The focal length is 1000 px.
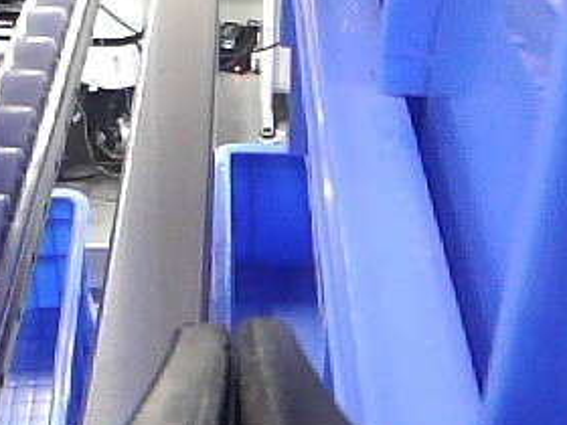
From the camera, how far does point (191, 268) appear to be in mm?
382

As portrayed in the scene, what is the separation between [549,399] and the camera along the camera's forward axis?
0.337ft

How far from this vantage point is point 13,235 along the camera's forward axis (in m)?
0.424

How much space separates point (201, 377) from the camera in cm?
10.0

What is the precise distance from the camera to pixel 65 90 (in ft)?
1.722

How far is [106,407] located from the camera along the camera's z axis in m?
0.335

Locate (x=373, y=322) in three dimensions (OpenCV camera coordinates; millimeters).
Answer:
(15, 18, 166)

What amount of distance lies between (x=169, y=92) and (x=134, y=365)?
0.185m

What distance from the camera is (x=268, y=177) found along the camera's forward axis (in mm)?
1120

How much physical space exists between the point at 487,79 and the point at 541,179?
0.095 m

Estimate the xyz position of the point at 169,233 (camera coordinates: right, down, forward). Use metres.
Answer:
(-0.046, 0.009, 0.401)

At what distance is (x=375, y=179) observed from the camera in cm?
20.1

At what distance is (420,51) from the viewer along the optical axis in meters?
0.214

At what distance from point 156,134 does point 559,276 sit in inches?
14.95

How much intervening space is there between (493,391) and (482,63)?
3.66 inches

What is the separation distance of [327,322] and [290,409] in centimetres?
12.4

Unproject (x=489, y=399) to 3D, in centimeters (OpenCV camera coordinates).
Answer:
(2.2, 2.0, 11.2)

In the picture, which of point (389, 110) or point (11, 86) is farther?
point (11, 86)

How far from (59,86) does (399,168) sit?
35.2 centimetres
